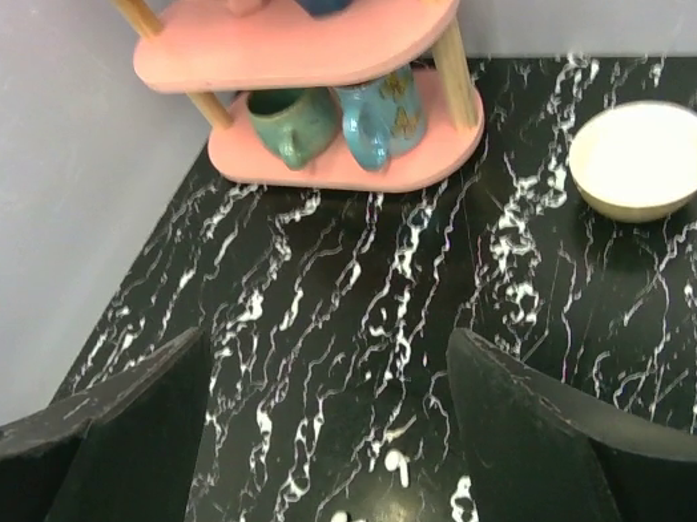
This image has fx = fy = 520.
Depth to the spot at pixel (476, 296), please. (Unit: cm)
52.5cm.
Calculate the distance from the spot at pixel (476, 296) to the spot at pixel (330, 125). (Unit: cm)
27.5cm.
depth from camera for the spot at pixel (491, 223)
(Unit: cm)
56.0cm.
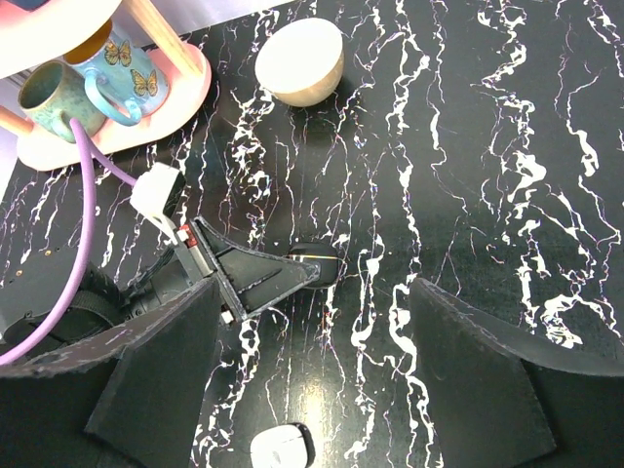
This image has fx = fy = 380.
Depth to the spot at pixel (500, 380), please. (Unit: cm)
7.4cm.
Calculate the distance from the spot at pixel (528, 193) to the spot at pixel (41, 105). (Unit: cm)
63.4cm.
depth from camera for the spot at pixel (528, 193)
(Unit: cm)
38.0cm.
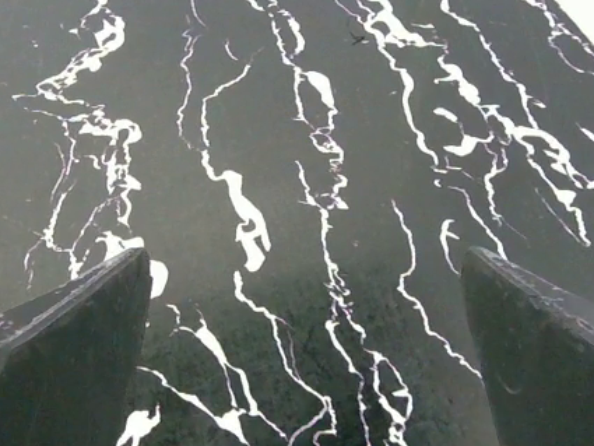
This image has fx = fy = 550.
Depth to the spot at pixel (106, 35), please. (Unit: cm)
30.5cm.
Calculate the distance from the spot at pixel (593, 288) to the spot at pixel (60, 9). (Unit: cm)
31.7cm.
depth from camera for the spot at pixel (556, 308)
(Unit: cm)
9.9cm.
